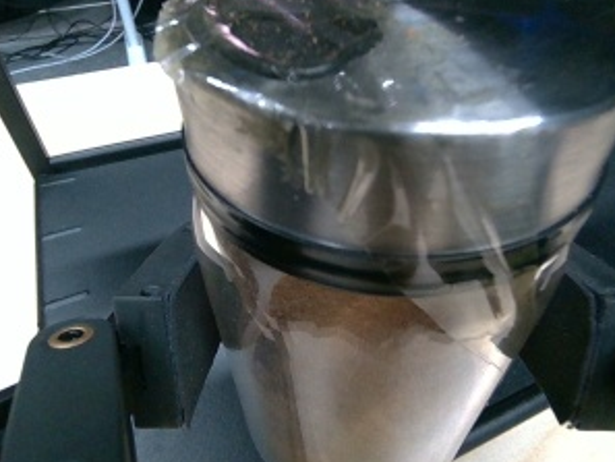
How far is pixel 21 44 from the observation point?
200.0cm

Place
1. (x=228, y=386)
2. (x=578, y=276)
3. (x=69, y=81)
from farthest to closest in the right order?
(x=69, y=81), (x=228, y=386), (x=578, y=276)

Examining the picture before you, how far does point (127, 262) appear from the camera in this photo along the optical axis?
20.9 cm

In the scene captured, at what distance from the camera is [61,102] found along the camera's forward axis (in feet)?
1.043

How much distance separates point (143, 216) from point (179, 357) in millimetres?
171

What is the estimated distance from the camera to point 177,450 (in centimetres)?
13.9

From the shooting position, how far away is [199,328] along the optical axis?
0.272 ft

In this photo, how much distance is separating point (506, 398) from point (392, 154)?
0.145 meters

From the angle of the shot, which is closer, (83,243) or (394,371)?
(394,371)

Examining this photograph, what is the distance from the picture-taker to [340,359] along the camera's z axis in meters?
0.065

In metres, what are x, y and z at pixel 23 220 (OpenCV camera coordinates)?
(-0.145, -0.005, 0.233)

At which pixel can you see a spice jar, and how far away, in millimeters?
(402, 133), 45 millimeters

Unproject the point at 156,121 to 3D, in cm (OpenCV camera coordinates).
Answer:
(-10.0, -7.3, 30.0)

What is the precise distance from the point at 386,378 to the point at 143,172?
0.735ft

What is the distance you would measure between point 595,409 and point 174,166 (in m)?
0.236

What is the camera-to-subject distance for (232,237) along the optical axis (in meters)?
0.061

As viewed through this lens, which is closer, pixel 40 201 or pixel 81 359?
pixel 81 359

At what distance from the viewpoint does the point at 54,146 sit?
0.281m
